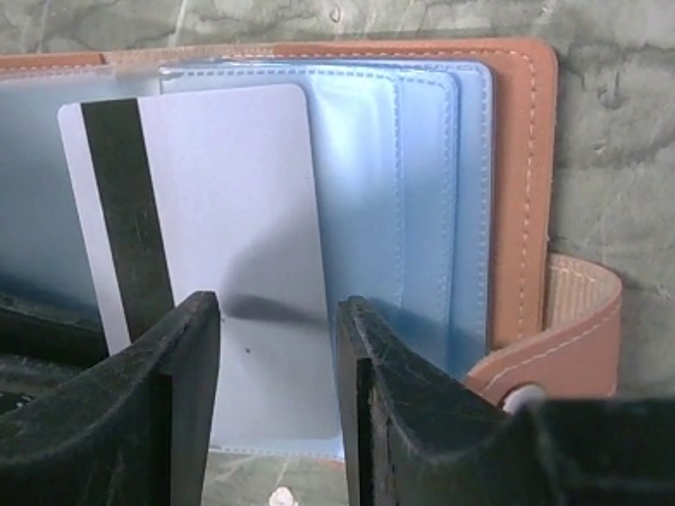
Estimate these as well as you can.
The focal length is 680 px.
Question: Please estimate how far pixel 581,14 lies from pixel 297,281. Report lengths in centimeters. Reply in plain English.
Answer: Close to 7.7 centimetres.

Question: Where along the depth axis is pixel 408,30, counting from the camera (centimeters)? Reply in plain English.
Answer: 13.3 centimetres, roughly.

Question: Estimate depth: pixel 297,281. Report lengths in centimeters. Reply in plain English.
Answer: Depth: 14.9 centimetres.

